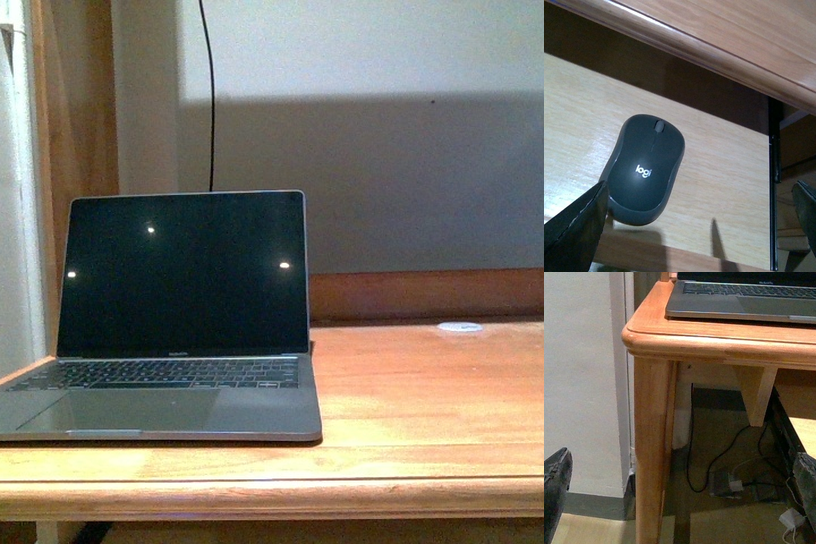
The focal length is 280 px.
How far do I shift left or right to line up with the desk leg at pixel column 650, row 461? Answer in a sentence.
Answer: The lateral shift required before the jaws line up with the desk leg at pixel column 650, row 461 is 1.8 cm left.
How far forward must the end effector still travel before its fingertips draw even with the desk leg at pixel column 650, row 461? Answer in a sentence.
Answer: The approach depth from the fingertips to the desk leg at pixel column 650, row 461 is about 20.9 cm.
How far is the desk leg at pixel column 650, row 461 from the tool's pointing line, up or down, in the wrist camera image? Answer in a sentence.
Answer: Looking through the wrist camera, the vertical separation between the gripper's forward line and the desk leg at pixel column 650, row 461 is 18.9 cm down.
